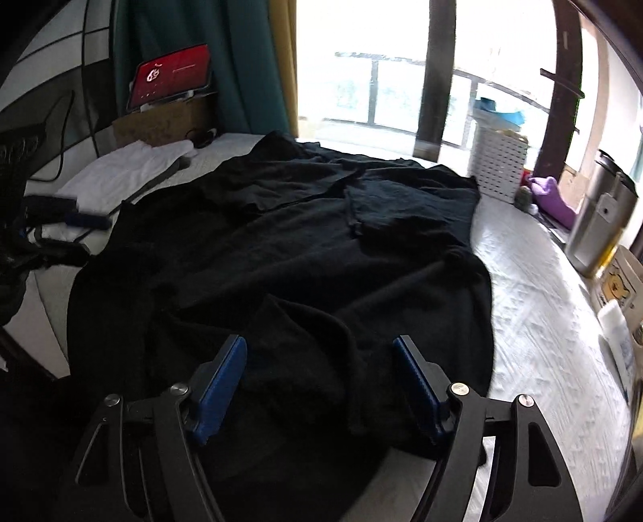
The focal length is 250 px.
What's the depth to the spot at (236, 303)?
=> 16.2 cm
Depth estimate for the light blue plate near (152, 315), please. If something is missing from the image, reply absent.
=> absent
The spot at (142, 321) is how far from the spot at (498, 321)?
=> 28.1 cm
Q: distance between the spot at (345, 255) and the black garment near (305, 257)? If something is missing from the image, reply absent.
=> 3.3 cm
